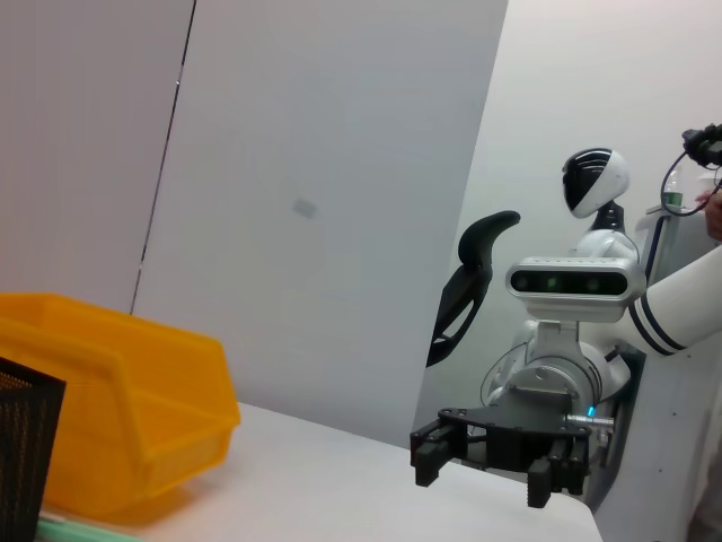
depth from camera for the spot at pixel (464,386)
Report lengths in m. Answer in a sentence.

Along the camera's viewing axis, the spot at pixel (464,386) is 2.5 m out.

Is the spot at pixel (618,436) or is the spot at pixel (276,182) the farther one from the camera? Answer in a sentence.

Of the spot at pixel (618,436) and the spot at pixel (276,182), the one farther from the camera is the spot at pixel (618,436).

Find the depth of the spot at pixel (650,426). Report lengths in m. Answer in a sentence.

Measured from the camera, the spot at pixel (650,426) is 2.0 m away.

For the spot at pixel (609,139) and the spot at pixel (625,418), which is farther from the camera? Answer in a sentence.

Looking at the spot at pixel (609,139) and the spot at pixel (625,418), the one further back is the spot at pixel (609,139).

Compute the depth of the spot at pixel (570,141) in camera coordinates. Report lengths in m. Answer in a sentence.

The spot at pixel (570,141) has a depth from the camera of 2.5 m.

How far apart, point to point, are the spot at pixel (464,386) and the spot at pixel (618,436)? Report lengths in m. Answer in a sentence.

Taking depth into account, the spot at pixel (464,386) and the spot at pixel (618,436) are 0.6 m apart.

what is distance between the spot at pixel (276,182) and the spot at pixel (609,139)
Report lengths in m. Answer in a sentence.

A straight line from the spot at pixel (276,182) to the spot at pixel (609,139) would be 1.9 m long.

